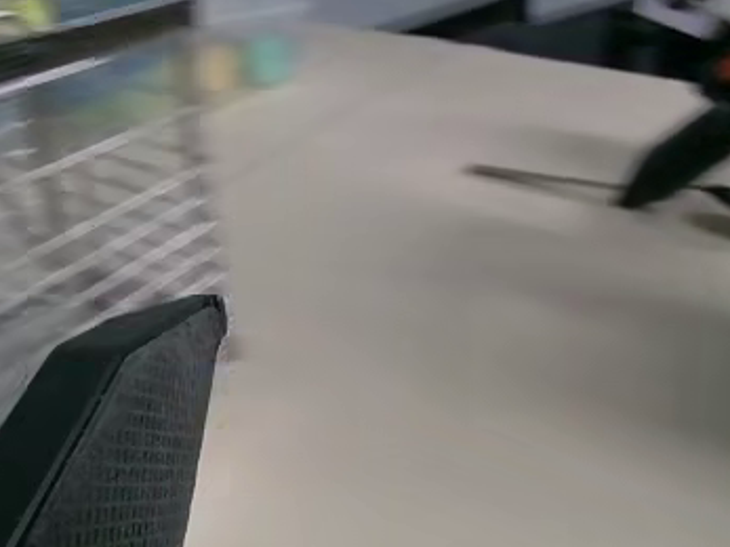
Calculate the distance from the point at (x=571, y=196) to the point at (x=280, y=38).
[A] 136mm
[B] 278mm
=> B
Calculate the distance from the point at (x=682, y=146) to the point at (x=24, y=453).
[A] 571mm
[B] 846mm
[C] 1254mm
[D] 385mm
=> D
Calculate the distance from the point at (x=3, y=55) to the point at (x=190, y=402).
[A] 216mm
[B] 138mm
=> B
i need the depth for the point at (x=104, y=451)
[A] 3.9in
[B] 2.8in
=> B
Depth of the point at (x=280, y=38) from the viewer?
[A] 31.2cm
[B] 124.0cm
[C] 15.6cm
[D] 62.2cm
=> D
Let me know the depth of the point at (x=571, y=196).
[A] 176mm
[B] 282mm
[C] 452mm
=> C
